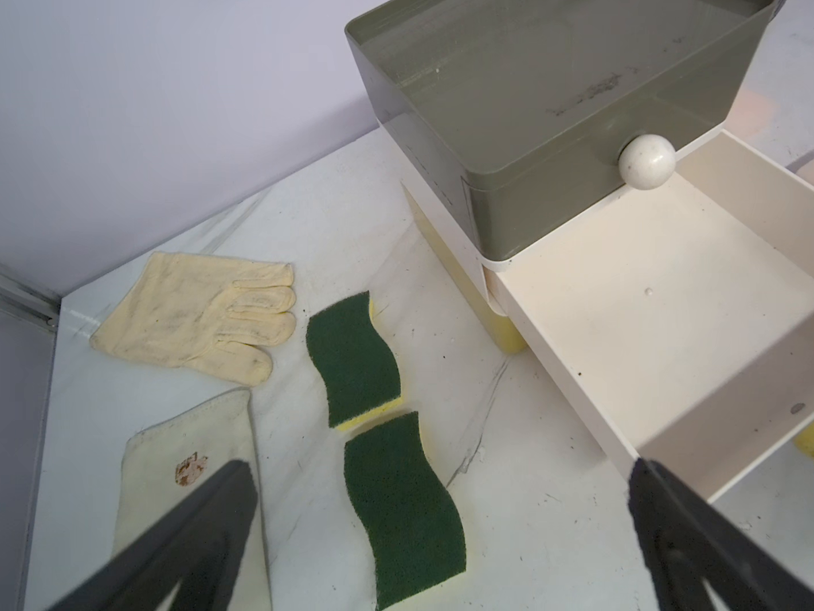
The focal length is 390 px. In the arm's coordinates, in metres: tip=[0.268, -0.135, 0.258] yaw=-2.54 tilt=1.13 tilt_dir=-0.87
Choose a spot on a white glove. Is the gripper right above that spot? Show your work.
White glove: at (186, 438)
Spot straight below the gripper: (511, 543)
Error right in the image ≈ -0.303 m
Error up in the image ≈ 0.080 m
Image right, in the arm's axes = (cos(yaw), sin(yaw)) = (cos(-2.54), sin(-2.54)) = (-0.824, -0.566)
Image up, in the arm's axes = (-sin(yaw), cos(yaw)) = (0.566, -0.824)
Move = error right · image right + error up · image up = -0.303 · (-0.824, -0.566) + 0.080 · (0.566, -0.824) = (0.295, 0.106) m
Target = tip + move = (0.268, -0.135) + (0.295, 0.106) = (0.563, -0.029) m
Distance to move = √(0.295² + 0.106²) = 0.313 m
Lined up (within 0.02 m)? 0.313 ≥ 0.02, so no
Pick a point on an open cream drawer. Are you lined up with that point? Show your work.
Open cream drawer: at (678, 305)
Spot straight below the gripper: (511, 543)
Error right in the image ≈ 0.136 m
Error up in the image ≈ 0.125 m
Image right, in the arm's axes = (cos(yaw), sin(yaw)) = (cos(-2.54), sin(-2.54)) = (-0.824, -0.566)
Image up, in the arm's axes = (-sin(yaw), cos(yaw)) = (0.566, -0.824)
Move = error right · image right + error up · image up = 0.136 · (-0.824, -0.566) + 0.125 · (0.566, -0.824) = (-0.041, -0.180) m
Target = tip + move = (0.268, -0.135) + (-0.041, -0.180) = (0.227, -0.315) m
Distance to move = √((-0.041)² + (-0.180)²) = 0.185 m
Lined up (within 0.02 m)? 0.185 ≥ 0.02, so no
